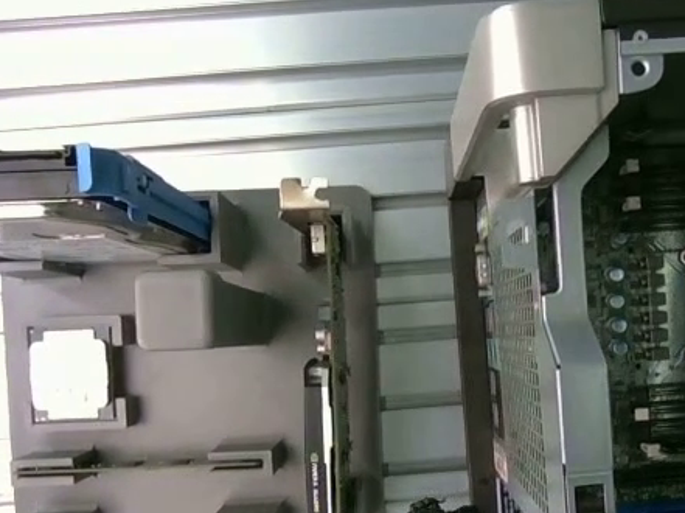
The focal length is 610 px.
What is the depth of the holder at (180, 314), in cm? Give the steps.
Physical span ≈ 2.9 cm
Edges: (203, 268), (206, 349)
Span in pixels = √((206 - 203)² + (349 - 268)²) = 81 px
Distance from the camera = focal length × physical span / span in pixels = 610 × 2.9 / 81 = 21.8 cm
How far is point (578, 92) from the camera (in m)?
0.198
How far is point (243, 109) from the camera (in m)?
0.364
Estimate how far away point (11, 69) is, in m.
0.362
